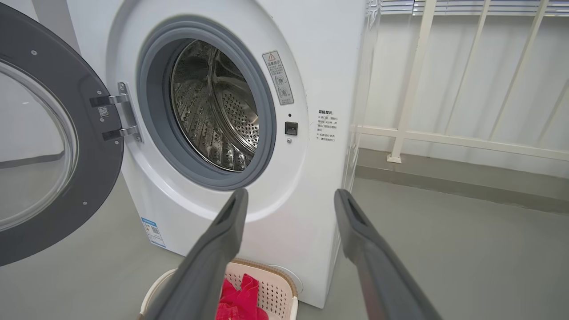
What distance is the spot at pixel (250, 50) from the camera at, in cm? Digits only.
33.5
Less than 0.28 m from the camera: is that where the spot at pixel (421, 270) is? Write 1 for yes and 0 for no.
0
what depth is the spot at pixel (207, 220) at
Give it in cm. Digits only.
52.1
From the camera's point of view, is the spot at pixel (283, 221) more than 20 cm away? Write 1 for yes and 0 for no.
1
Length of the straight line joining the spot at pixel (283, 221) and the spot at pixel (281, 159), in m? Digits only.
0.126
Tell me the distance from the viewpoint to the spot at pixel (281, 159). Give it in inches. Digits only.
15.5
